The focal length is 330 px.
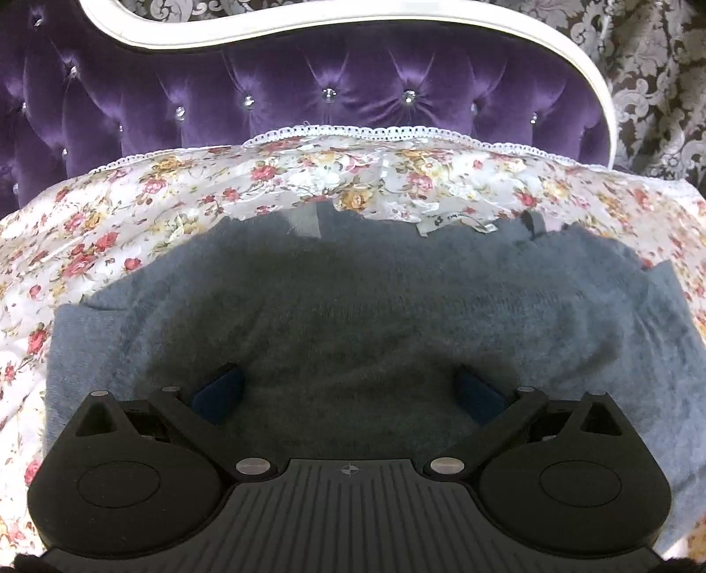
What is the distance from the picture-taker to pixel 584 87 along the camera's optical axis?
305 millimetres

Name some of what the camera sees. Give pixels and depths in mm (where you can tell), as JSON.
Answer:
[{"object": "purple tufted headboard", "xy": [309, 88], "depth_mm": 314}, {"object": "floral sheet", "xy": [133, 212], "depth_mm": 232}, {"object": "grey knitted garment", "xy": [375, 309]}]

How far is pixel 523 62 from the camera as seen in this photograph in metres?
0.29

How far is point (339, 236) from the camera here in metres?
0.20

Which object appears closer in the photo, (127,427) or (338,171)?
(127,427)

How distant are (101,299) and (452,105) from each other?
15.29 inches

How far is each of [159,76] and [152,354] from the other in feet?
1.16

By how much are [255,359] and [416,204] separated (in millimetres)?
162

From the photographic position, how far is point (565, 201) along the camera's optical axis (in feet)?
0.86

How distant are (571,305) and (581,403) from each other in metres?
0.11

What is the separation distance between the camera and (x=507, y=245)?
20.0cm

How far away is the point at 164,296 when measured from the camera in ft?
0.52

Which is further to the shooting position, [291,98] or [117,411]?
[291,98]

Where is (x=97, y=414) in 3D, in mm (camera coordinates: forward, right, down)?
(70, -73, 34)

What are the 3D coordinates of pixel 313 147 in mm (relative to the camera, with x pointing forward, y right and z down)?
(297, -34, -144)

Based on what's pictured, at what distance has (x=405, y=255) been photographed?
189mm

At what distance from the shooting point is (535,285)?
0.577 feet

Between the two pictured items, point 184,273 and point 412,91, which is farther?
point 412,91
